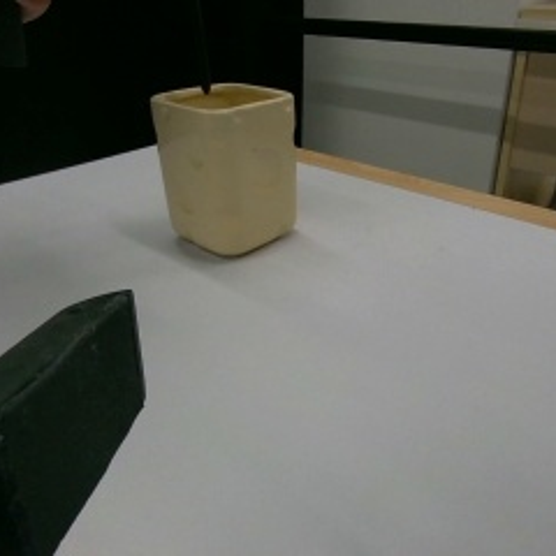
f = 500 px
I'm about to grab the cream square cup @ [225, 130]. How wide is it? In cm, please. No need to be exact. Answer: About 10 cm across.
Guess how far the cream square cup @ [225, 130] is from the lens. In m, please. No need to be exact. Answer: Looks like 0.32 m.
